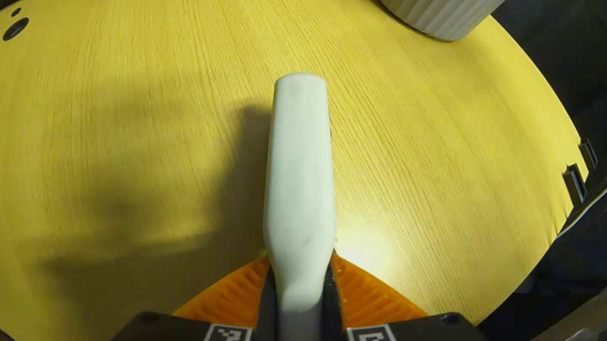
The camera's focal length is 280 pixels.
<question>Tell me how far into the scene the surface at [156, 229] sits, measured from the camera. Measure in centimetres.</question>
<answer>It's 16.0 centimetres away.</answer>
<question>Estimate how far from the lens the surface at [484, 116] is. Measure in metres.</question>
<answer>About 0.259 metres.</answer>
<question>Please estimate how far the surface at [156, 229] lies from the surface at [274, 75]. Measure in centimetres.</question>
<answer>Around 16.3 centimetres, point to point.</answer>
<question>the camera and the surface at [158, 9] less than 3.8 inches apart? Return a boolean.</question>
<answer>false</answer>
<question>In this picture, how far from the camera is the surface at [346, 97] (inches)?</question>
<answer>Depth: 8.7 inches.</answer>
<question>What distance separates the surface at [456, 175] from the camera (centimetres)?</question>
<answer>Looks like 22.8 centimetres.</answer>
